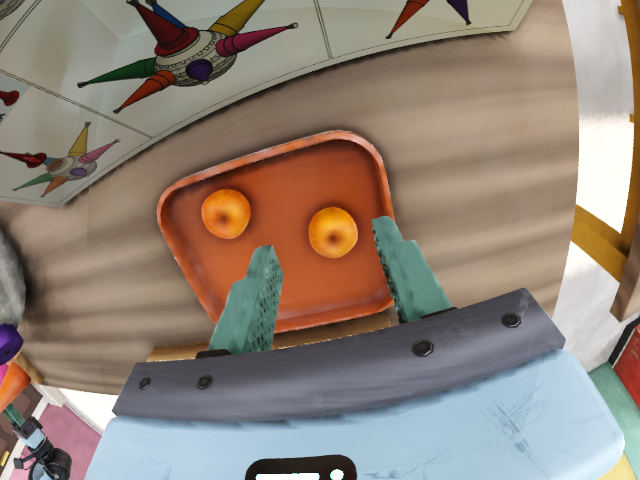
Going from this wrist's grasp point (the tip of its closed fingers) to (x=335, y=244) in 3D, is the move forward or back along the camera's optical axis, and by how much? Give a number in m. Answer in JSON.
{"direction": "forward", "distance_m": 0.044}

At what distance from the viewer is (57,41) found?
0.07 metres

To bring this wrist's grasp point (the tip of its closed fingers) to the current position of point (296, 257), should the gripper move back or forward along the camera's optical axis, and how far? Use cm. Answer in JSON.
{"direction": "forward", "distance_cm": 8.2}

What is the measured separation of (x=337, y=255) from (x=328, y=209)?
0.103 ft

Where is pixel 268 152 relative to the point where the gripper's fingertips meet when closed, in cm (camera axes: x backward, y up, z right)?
(-2.6, 5.9, -3.5)

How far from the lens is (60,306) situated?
28.0 cm

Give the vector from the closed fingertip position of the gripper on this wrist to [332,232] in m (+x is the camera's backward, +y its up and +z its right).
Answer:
(-0.039, 0.009, 0.005)

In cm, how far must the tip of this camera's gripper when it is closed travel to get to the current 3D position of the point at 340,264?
8.7

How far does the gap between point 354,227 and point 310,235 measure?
30 mm

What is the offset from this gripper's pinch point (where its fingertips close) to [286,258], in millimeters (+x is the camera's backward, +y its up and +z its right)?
(-82, -11, -30)

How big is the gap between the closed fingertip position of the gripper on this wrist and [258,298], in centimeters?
5.1

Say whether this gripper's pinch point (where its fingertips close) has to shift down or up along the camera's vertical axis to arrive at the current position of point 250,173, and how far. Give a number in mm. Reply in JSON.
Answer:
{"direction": "up", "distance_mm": 51}

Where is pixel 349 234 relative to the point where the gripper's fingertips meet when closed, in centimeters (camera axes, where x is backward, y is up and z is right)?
(-3.9, 0.8, 1.6)

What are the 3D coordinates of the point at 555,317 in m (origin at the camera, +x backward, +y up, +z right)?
(-1.397, -0.484, 1.472)

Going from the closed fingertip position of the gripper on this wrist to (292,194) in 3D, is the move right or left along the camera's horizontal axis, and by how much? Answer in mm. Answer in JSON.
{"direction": "left", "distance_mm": 23}

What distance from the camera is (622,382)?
4.910 ft

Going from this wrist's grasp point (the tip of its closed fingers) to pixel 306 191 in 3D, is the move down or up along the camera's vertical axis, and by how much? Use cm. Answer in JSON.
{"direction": "up", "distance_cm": 3.9}

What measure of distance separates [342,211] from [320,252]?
31 mm

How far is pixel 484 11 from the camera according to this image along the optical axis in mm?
126

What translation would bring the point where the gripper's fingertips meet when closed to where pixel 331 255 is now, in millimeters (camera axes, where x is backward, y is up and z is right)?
(-45, -6, 5)
